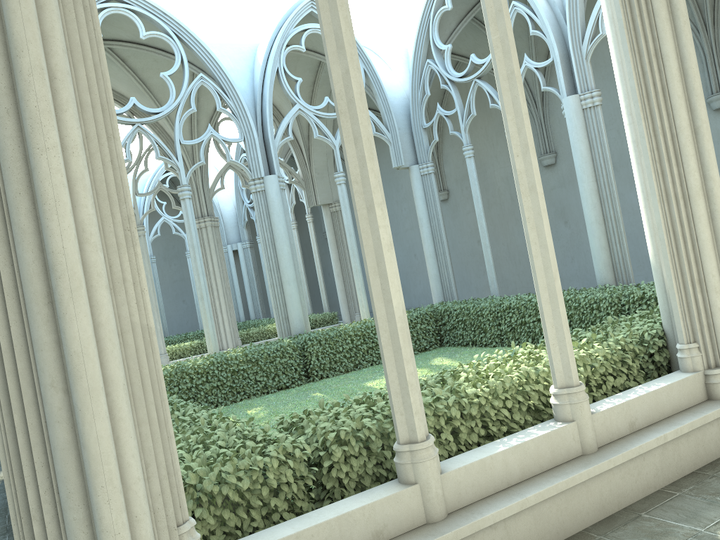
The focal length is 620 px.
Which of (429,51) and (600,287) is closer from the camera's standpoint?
(600,287)

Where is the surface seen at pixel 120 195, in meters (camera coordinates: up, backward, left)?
(0.35, -2.90, 1.11)

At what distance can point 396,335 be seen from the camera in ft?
11.6

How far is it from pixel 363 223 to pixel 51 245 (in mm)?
1648

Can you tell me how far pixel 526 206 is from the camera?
4.19 metres

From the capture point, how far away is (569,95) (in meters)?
10.4

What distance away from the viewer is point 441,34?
13.9m

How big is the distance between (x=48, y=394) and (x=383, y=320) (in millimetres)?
1740

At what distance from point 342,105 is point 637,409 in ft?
9.68

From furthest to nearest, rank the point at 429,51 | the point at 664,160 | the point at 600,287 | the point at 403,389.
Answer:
the point at 429,51
the point at 600,287
the point at 664,160
the point at 403,389

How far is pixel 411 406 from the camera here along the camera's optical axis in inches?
138

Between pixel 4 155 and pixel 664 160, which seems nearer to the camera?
pixel 4 155

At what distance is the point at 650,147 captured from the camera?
4889 millimetres

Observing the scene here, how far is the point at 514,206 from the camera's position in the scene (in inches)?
699

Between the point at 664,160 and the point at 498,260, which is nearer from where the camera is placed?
the point at 664,160

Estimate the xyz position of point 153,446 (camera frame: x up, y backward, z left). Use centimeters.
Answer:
(-80, -282, 93)

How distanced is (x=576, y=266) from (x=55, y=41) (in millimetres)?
15216

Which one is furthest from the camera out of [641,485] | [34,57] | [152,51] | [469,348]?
[152,51]

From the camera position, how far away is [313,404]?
9.12 metres

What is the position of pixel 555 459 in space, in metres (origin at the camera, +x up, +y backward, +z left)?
(-1.21, -3.99, -1.25)

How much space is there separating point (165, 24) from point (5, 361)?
34.7 ft

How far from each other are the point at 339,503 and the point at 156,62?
529 inches

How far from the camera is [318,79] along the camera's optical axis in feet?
55.2
